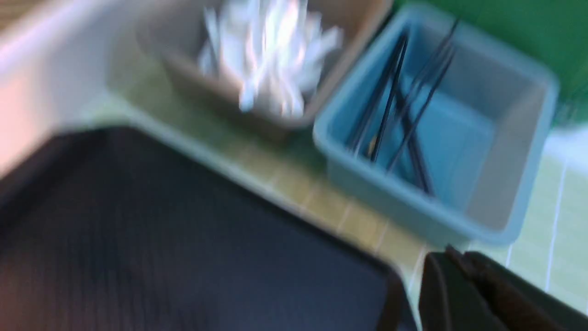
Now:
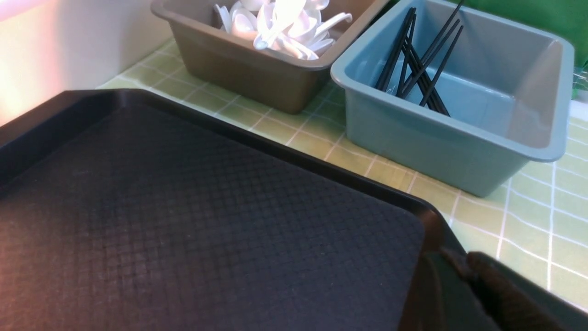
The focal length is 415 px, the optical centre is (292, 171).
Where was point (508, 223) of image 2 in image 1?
hidden
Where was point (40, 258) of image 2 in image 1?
[38, 317]
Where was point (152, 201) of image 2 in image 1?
[138, 255]
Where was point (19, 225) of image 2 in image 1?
[18, 282]
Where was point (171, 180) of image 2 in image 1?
[157, 232]
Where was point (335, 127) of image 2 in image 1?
[316, 166]
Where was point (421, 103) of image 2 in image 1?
[401, 146]
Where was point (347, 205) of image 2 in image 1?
[318, 260]
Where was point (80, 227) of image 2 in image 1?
[73, 284]
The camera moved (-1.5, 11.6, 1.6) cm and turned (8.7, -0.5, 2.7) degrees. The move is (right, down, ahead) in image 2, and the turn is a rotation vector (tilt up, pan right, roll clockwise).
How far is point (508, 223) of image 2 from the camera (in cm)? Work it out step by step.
In image 1: hidden, so can't triangulate
Estimated depth: about 39.0 cm
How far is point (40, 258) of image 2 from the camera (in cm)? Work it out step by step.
In image 1: (38, 317)
Lens distortion: small
With the camera's turn undone = (38, 317) rotated by (-8.7, 0.5, -2.7) degrees = (34, 404)
Shift in y = 404 - 258 = 146 px
Pixels from centre = 404 - 171 = 233 px
Depth = (focal length * move down - pixels from centre * move ahead) / shift = (415 * 11.6 - 233 * 1.6) / 146 = (4814 - 372.8) / 146 = 4441.2 / 146 = 30.4 cm
